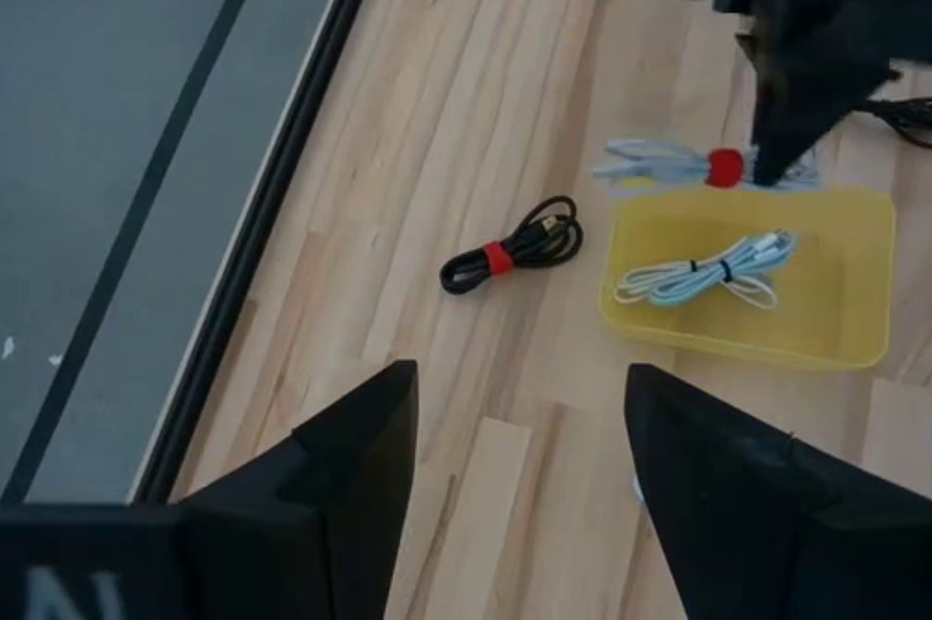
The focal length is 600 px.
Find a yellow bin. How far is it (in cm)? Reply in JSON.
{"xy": [827, 330], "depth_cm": 46.2}
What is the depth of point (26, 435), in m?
1.606
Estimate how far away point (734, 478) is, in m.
0.072
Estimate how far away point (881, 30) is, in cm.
23.1
